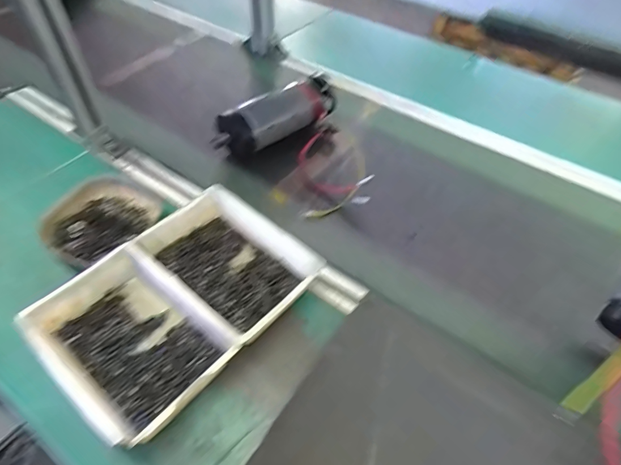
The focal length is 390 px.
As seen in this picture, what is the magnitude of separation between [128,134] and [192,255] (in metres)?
0.292

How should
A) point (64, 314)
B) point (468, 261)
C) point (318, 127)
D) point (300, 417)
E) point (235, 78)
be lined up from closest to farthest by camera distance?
point (300, 417) → point (64, 314) → point (468, 261) → point (318, 127) → point (235, 78)

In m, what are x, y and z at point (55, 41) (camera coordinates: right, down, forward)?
(-0.346, -0.260, 0.525)

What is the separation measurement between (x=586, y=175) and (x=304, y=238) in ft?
1.728

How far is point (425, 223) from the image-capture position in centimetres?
59.4

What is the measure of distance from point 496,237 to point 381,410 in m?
0.330

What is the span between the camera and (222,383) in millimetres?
429

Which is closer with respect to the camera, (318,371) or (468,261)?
(318,371)

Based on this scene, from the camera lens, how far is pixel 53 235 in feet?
1.785

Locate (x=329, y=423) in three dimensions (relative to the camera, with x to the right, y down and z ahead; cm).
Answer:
(2.0, 20.1, 40.6)

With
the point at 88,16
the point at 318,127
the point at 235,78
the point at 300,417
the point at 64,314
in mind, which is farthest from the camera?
the point at 88,16

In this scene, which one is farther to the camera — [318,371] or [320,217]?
[320,217]

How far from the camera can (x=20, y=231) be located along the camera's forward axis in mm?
556

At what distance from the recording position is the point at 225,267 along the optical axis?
1.683 ft

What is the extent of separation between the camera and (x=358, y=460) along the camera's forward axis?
393 millimetres

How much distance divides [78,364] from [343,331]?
29.7 centimetres

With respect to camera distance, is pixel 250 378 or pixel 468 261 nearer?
pixel 250 378

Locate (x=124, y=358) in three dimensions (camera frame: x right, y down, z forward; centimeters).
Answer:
(-20.7, 14.1, 43.2)

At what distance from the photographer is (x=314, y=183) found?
636 millimetres

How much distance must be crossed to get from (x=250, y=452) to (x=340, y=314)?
0.603 ft

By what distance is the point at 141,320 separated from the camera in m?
0.468

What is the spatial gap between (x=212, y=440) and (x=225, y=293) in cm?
16.1

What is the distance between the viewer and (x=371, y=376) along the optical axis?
42.8 centimetres
